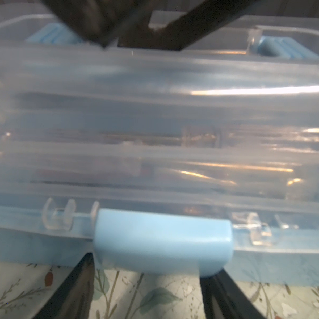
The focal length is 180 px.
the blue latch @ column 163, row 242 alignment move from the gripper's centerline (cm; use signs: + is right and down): 0.6, -3.6
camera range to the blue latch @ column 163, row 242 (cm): 6.2
